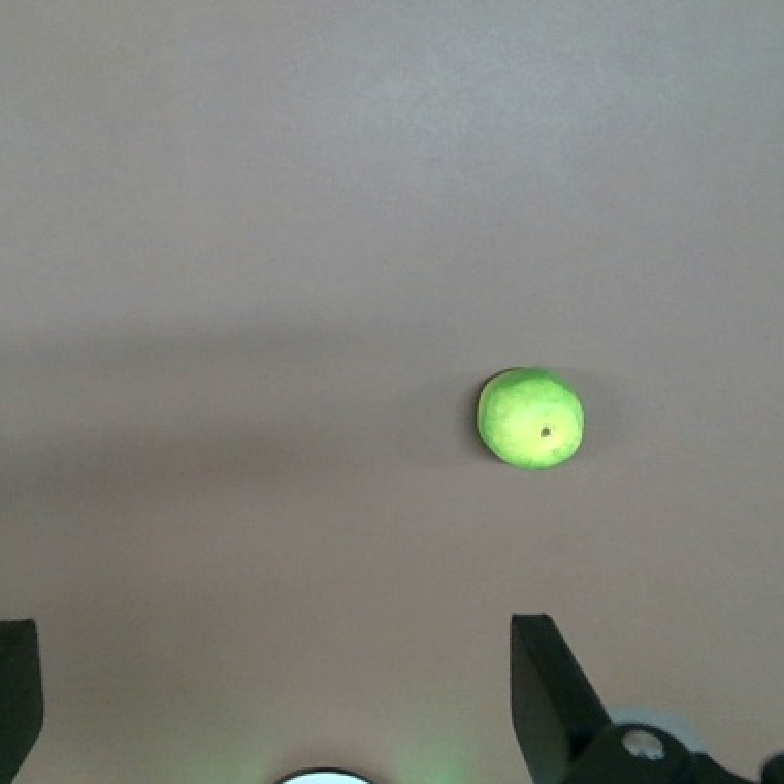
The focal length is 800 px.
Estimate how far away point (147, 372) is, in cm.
66.4
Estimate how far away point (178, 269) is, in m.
0.646
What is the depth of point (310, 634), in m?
0.704
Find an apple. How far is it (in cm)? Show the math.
Position in the image: (533, 415)
Opposite edges: (477, 418), (582, 418)
Size in pixels = 582 - 477 = 105 px
Real size ≈ 7.8 cm
Distance from the camera = focal length · real size / size in pixels = 800 · 7.8 / 105 = 59.4 cm
